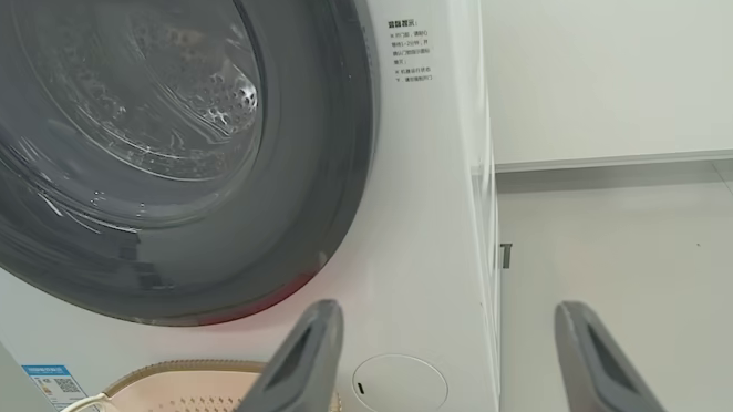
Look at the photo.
How much distance lies between pixel (663,300) and pixel (238,354), point to point, in centimetres?
57.6 cm
How much distance lies between pixel (280,168) and pixel (72,281), point to point, in centimetres?
24.9 cm
How much distance lies between pixel (711,338) and pixel (102,387), point to point, in centimetres?
75.7 cm
Estimate depth: pixel (711,338). [centimetres]
64.8 cm
Say the depth of pixel (238,354). [centimetres]
58.8 cm
